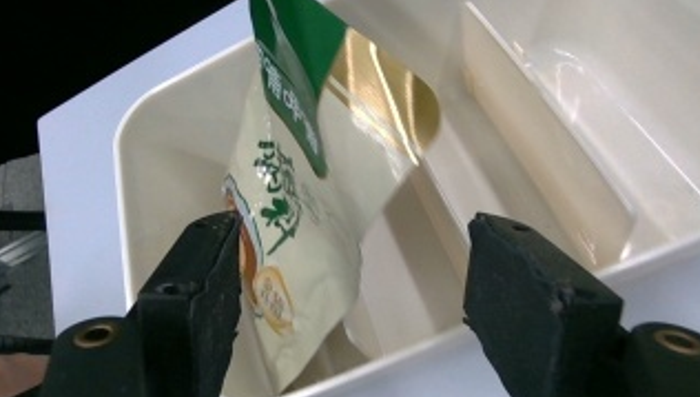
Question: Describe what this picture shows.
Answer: A cream, green and gold food packet stands in a white plastic container on a pale surface, with two black gripper fingers in the foreground.

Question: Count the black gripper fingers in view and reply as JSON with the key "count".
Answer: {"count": 2}

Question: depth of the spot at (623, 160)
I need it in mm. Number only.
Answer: 233

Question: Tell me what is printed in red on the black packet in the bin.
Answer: The packet isn't black with red print; it is cream, green and gold, with green writing on its cream part.

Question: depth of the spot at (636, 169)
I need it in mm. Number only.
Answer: 229

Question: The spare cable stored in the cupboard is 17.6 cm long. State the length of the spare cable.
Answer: 17.6 cm

